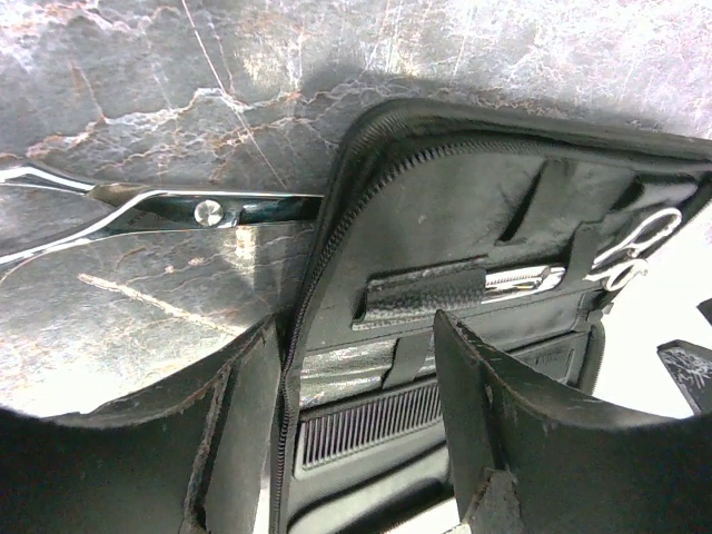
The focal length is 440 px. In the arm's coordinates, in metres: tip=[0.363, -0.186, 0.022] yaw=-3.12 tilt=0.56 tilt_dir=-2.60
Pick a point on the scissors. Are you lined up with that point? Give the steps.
Scissors: pixel (621, 272)
Where the gripper would land: (350, 313)
Error right in the picture ≈ 0.160 m
Error up in the picture ≈ -0.034 m (measured in the arm's xy plane; from this camera angle, the point appears above the landing spot)
Picture right, in the arm's axes = (cos(yaw), sin(yaw)) = (cos(-3.12), sin(-3.12)) = (-1.000, -0.022)
Picture up, in the arm's axes = (-sin(yaw), cos(yaw)) = (0.022, -1.000)
Move = error right × picture right + error up × picture up = 0.160 × (-1.000, -0.022) + (-0.034) × (0.022, -1.000) = (-0.161, 0.030) m
Target = tip + move = (0.363, -0.186) + (-0.161, 0.030) = (0.202, -0.156) m
Distance to move = √((-0.161)² + 0.030²) = 0.164 m
Lined up (within 0.02 m)? 0.164 ≥ 0.02, so no
